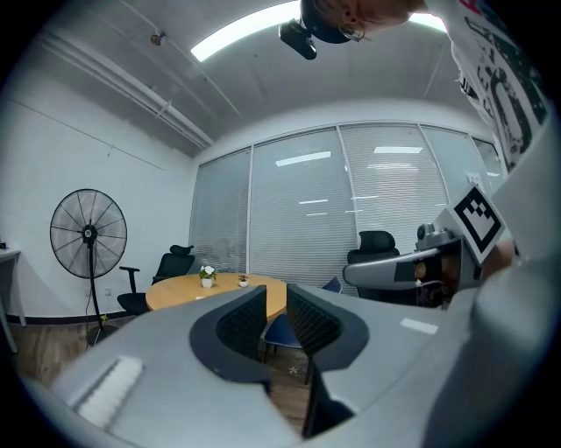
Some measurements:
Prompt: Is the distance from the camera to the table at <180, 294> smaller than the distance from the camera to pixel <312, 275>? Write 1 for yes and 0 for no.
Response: 1

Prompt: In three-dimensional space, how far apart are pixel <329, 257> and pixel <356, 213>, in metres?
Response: That's roughly 0.480 metres.

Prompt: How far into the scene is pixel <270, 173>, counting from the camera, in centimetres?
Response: 150.4 centimetres from the camera.

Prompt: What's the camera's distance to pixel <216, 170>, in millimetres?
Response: That's 1857 millimetres.

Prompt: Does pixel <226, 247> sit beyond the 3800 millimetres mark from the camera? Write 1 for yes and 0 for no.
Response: 0

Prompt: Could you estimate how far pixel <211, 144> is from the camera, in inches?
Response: 79.1 inches.

